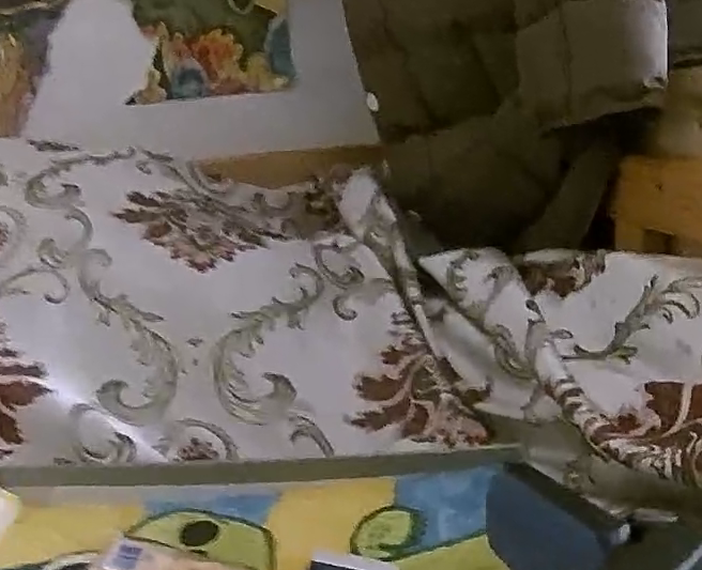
What is the true 3D distance from the spot at x=637, y=539 to the spot at x=178, y=430?
A. 0.49 meters
B. 0.96 meters
A
What's the camera depth reading for the spot at x=178, y=430?
A. 0.54 meters
B. 0.38 meters
C. 0.18 meters
D. 0.26 meters
A
Range to the spot at x=641, y=334?
A. 0.80 meters
B. 0.26 meters
C. 0.46 meters
C
camera to the spot at x=637, y=539 distance pls
A. 0.09 meters
B. 0.19 meters
A
What is the distance between the camera and the spot at x=523, y=90?
A. 0.63 meters
B. 0.31 meters
A
